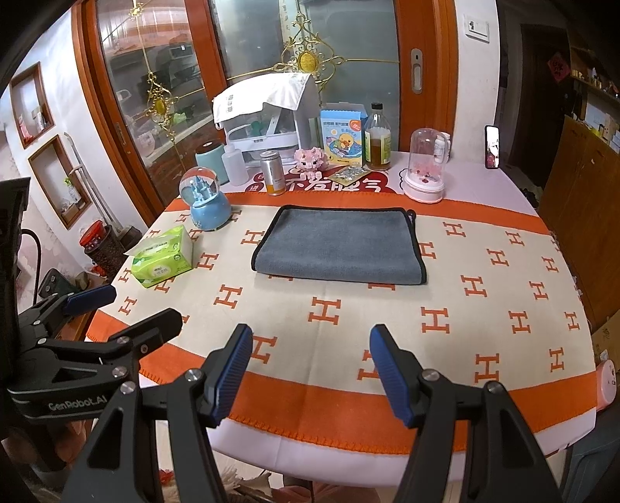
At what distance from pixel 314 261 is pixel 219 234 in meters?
0.258

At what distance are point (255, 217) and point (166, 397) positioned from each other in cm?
51.0

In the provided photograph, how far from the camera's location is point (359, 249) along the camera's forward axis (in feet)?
1.374

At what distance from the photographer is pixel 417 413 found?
64 mm

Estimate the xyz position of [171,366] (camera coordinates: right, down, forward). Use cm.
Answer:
(-22.9, 16.6, 31.7)

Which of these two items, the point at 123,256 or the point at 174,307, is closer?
the point at 174,307

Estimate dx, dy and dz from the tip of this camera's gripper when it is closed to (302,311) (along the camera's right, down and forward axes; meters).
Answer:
(-0.015, 0.034, 0.235)

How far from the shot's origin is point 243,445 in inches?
9.31

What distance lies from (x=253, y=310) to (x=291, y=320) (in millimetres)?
68

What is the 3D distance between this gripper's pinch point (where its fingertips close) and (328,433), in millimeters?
206

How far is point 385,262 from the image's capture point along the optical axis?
15.05 inches

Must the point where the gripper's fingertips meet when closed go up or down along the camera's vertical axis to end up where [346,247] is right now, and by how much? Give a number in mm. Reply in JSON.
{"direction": "up", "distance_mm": 71}

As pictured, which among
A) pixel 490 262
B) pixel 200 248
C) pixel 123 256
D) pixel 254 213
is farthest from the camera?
pixel 123 256

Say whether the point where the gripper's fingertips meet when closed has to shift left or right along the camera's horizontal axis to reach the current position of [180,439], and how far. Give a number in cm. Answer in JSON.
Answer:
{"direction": "left", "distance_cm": 3.9}

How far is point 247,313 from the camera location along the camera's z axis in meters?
0.373

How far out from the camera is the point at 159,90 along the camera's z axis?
2.185 ft

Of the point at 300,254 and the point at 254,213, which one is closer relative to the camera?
the point at 300,254

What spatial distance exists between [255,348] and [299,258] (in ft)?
0.550

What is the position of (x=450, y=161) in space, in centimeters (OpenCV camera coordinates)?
(47.3, -35.7, 64.8)

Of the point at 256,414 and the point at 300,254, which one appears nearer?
the point at 256,414

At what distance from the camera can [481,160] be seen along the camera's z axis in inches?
25.22

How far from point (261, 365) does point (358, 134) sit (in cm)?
60.7

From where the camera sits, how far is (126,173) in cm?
98.0

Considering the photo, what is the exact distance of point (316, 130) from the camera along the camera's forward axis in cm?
71.0

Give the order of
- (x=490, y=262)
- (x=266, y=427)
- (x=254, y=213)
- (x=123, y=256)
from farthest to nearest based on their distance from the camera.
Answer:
(x=123, y=256) > (x=254, y=213) > (x=490, y=262) > (x=266, y=427)

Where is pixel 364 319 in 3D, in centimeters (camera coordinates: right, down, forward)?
(8.0, 8.0, 34.1)

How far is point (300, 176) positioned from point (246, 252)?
1.035ft
